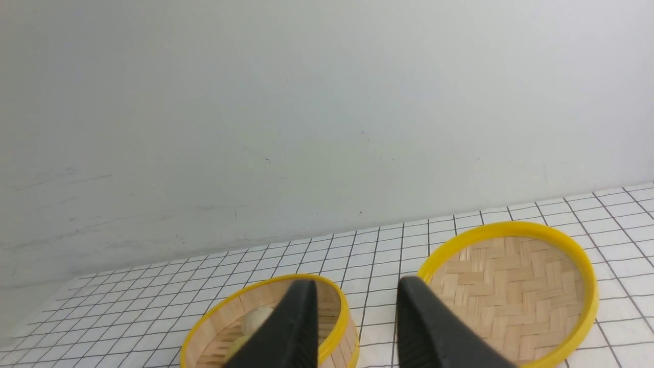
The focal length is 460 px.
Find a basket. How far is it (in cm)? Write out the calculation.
Position in the image: (509, 274)
Opposite edges: (464, 232), (582, 339)
Size in pixels = √((582 − 464)² + (339 − 232)²) = 159 px
Physical size ≈ 20.4 cm
Distance from the camera = focal length × physical size ÷ size in pixels = 460 × 20.4 ÷ 159 = 59.0 cm
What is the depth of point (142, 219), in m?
1.038
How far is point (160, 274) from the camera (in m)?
1.023
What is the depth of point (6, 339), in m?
0.929
